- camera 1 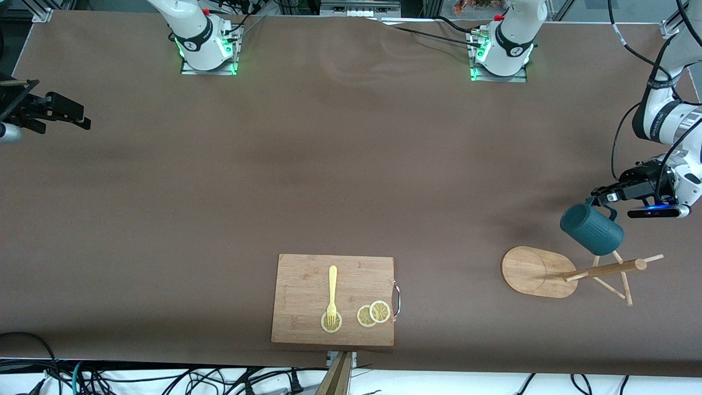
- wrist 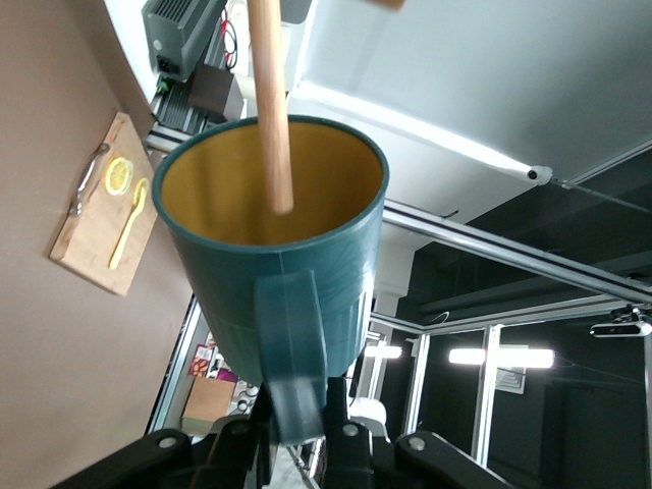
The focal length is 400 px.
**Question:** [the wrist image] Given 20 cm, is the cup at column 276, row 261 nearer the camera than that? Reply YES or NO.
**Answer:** YES

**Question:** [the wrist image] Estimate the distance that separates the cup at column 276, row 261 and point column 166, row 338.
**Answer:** 149.6 cm

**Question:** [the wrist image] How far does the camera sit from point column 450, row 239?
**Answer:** 82.2 cm

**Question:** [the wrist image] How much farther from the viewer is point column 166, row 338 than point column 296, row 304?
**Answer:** 134.0 cm

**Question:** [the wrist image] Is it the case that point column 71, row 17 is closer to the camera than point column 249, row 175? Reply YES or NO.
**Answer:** NO

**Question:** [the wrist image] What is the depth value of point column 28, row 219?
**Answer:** 45.2 cm

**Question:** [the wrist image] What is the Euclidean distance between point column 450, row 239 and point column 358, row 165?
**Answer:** 71.1 cm

